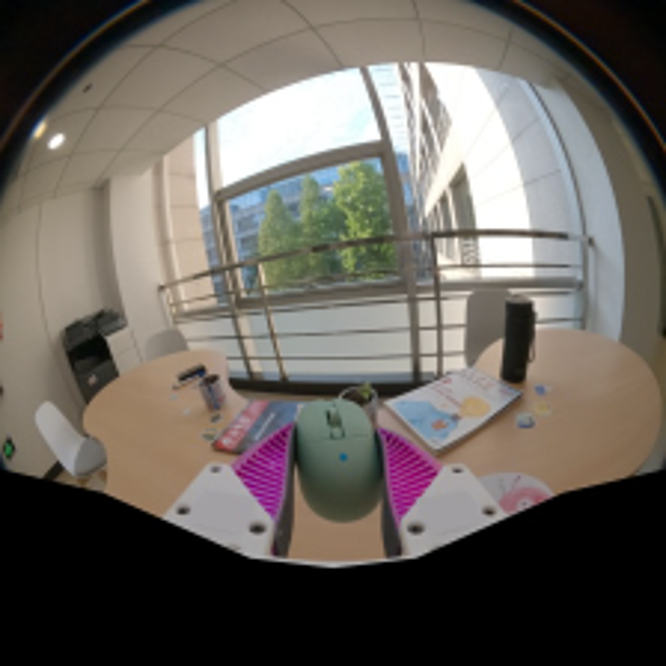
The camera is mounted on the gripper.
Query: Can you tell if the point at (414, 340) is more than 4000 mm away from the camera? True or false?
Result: False
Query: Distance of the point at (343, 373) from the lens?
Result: Its depth is about 213.0 cm.
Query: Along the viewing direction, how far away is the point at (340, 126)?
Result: It's 148.5 cm away.
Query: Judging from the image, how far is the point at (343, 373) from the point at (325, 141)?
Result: approx 186.7 cm
